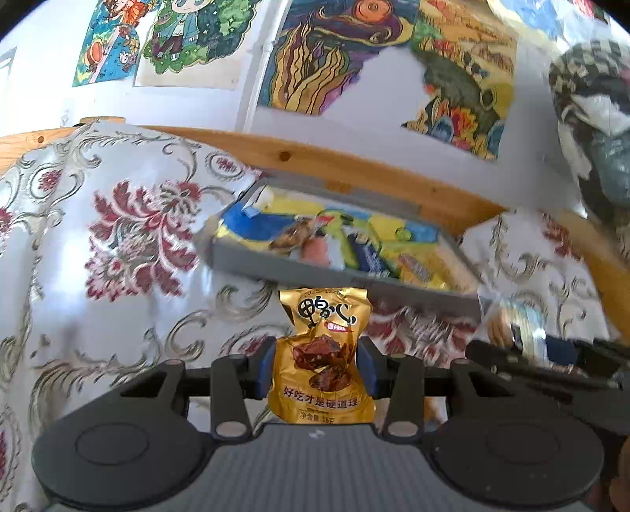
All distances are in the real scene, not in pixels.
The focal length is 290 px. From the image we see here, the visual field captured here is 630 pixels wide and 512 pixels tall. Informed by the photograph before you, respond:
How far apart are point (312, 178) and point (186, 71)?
0.378 metres

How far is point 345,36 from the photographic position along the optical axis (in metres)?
0.444

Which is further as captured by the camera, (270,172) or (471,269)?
(270,172)

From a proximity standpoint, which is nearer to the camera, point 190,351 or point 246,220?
point 190,351

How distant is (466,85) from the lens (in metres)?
0.473

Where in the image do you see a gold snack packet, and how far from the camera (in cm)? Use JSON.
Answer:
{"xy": [323, 354], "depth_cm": 14.7}

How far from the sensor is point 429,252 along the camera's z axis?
18.40 inches

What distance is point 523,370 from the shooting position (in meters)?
0.115

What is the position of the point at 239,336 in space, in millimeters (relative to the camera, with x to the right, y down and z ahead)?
(-76, 62, 273)

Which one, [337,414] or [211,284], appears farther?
[211,284]

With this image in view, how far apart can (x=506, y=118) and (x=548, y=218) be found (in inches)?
10.54

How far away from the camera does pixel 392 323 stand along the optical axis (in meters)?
0.312

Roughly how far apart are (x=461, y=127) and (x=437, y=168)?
0.374 feet

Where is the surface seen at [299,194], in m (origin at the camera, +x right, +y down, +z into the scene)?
(-0.034, -0.143, 0.519)

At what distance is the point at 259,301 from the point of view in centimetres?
32.1

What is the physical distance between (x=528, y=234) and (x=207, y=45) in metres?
0.722

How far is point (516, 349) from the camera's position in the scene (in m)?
0.145

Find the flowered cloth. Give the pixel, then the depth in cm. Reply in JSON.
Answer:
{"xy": [118, 236], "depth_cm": 26.7}

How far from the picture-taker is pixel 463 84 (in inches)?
18.62
